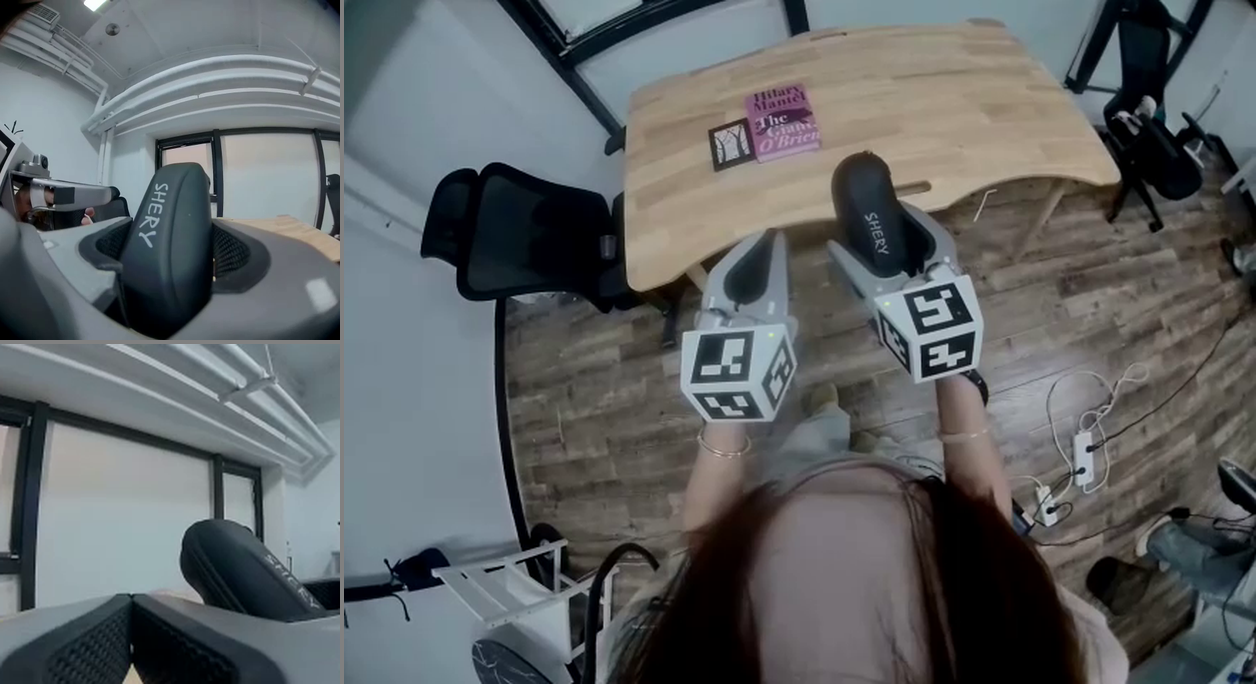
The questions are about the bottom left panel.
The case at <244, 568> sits 6.1 in from the camera.
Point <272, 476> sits 114.4 in from the camera.
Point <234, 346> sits 43.6 in from the camera.
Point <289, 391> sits 121.1 in from the camera.
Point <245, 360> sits 47.4 in from the camera.
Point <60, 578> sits 51.7 in from the camera.
